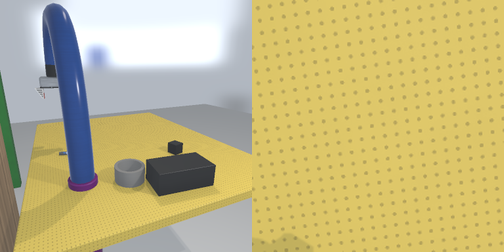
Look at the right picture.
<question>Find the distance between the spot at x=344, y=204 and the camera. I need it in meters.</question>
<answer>The camera is 0.317 meters from the spot at x=344, y=204.</answer>
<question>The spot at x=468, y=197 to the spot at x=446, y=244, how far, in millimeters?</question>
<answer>I'd say 40 millimeters.</answer>
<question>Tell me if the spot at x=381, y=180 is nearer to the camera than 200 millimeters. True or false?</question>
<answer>false</answer>
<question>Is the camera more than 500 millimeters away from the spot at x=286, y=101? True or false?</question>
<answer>false</answer>
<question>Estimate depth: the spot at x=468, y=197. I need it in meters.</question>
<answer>Roughly 0.329 meters from the viewpoint.</answer>
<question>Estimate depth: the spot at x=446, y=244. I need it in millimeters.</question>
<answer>The camera is 331 millimeters from the spot at x=446, y=244.</answer>
